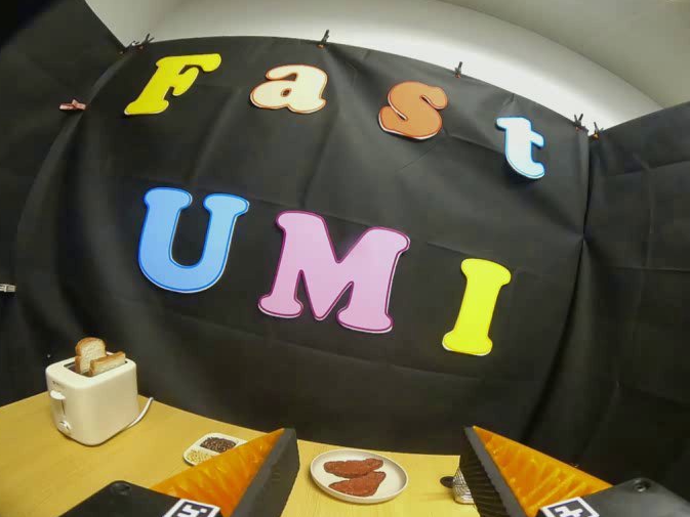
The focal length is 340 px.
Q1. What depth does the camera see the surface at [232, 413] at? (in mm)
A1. 792 mm

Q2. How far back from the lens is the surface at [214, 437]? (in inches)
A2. 24.1 in

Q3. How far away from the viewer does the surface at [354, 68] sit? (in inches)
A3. 38.4 in

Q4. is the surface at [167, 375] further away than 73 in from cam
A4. no

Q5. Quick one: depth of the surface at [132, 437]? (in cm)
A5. 51.8 cm

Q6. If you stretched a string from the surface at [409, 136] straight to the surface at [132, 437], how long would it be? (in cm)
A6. 114.9 cm

